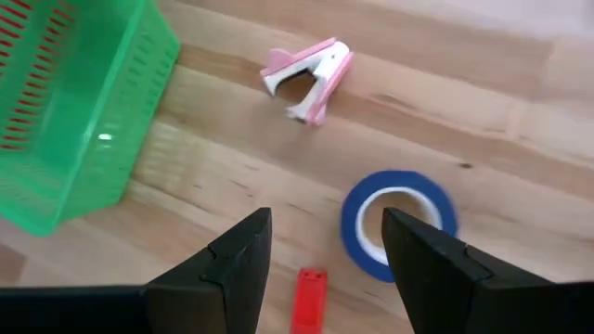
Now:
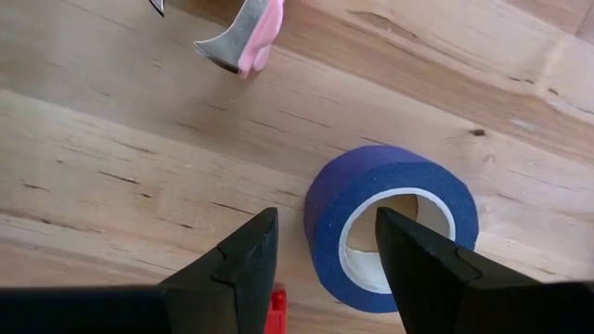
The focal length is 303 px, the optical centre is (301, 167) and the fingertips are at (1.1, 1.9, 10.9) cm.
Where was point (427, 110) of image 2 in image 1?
[425, 150]
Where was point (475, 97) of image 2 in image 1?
[460, 142]
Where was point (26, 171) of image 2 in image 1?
[196, 177]
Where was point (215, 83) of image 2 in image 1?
[296, 133]
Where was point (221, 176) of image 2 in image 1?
[294, 187]
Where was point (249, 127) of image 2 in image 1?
[312, 158]
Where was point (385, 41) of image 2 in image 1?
[394, 110]
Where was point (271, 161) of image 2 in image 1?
[324, 179]
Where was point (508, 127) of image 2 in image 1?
[489, 162]
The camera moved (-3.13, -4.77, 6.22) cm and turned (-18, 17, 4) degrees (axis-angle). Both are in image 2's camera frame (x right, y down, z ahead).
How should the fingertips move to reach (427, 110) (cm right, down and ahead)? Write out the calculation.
Match in image 1: (425, 150)
Lens distortion: small
Without the rotation = (425, 150) rotated by (18, -17, -4) degrees = (329, 48)
Shift in x = 329 - 427 = -98 px
Pixels from centre = 329 - 301 = 28 px
Depth = (focal length * move right - pixels from centre * move ahead) / shift = (303 * (-3.13) - 28 * 6.22) / (-98) = (-948.39 - 174.16) / (-98) = -1122.55 / (-98) = 11.5 cm
Right of the camera = (x - centre x) * depth / focal length = (427 - 301) * 11.5 / 303 = 4.8 cm
Down from the camera = (y - centre y) * depth / focal length = (110 - 167) * 11.5 / 303 = -2.2 cm
From the fingertips = (right, down, depth) - fingertips = (4.8, -2.2, 11.5) - (1.1, 1.9, 10.9) = (3.7, -4.1, 0.6) cm
Between the fingers? no
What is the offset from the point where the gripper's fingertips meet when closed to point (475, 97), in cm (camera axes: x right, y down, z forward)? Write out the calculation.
Match in image 1: (460, 142)
Lens distortion: small
Without the rotation = (460, 142) rotated by (18, -17, -4) degrees = (360, 40)
Shift in x = 360 - 475 = -115 px
Pixels from centre = 360 - 301 = 59 px
Depth = (focal length * move right - pixels from centre * move ahead) / shift = (303 * (-3.13) - 59 * 6.22) / (-115) = (-948.39 - 366.98) / (-115) = -1315.37 / (-115) = 11.4 cm
Right of the camera = (x - centre x) * depth / focal length = (475 - 301) * 11.4 / 303 = 6.5 cm
Down from the camera = (y - centre y) * depth / focal length = (97 - 167) * 11.4 / 303 = -2.6 cm
From the fingertips = (right, down, depth) - fingertips = (6.5, -2.6, 11.4) - (1.1, 1.9, 10.9) = (5.4, -4.5, 0.5) cm
Between the fingers? no
